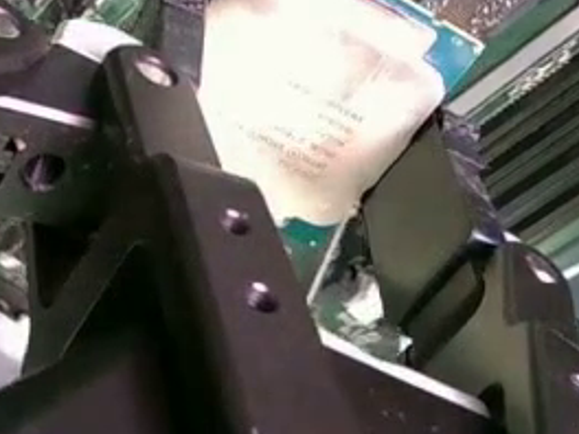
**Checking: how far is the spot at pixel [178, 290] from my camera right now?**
77 millimeters

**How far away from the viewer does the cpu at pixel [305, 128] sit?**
149 millimeters

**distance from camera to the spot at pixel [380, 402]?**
87 millimeters

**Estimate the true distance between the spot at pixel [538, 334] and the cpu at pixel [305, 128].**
61 millimeters

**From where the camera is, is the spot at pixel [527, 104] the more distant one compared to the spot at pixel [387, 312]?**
yes

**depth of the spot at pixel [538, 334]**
102 millimeters

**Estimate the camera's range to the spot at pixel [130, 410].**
71 millimeters

